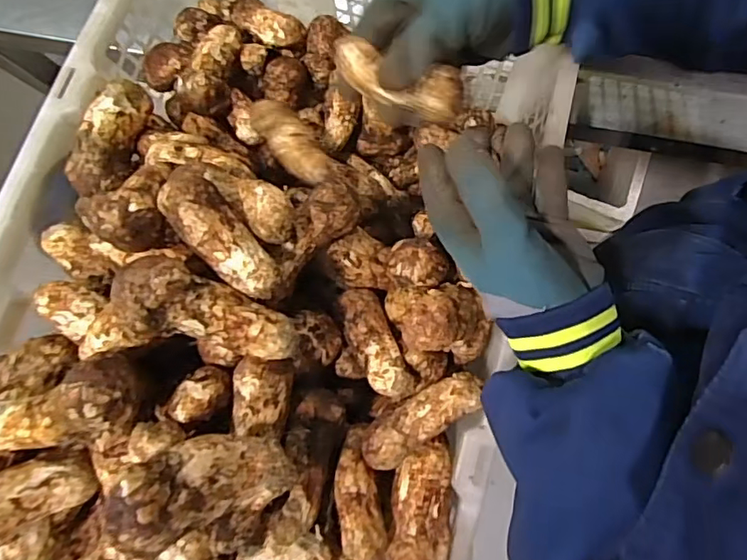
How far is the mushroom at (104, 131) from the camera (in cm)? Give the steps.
Endpoints: (129, 80), (88, 196)
Real span ≈ 8.7 cm
Span in the image = √((129 - 88)² + (196 - 80)²) = 123 px
Focal length ≈ 530 px
Depth = focal length · real span / span in the image = 530 · 8.7 / 123 = 37.5 cm
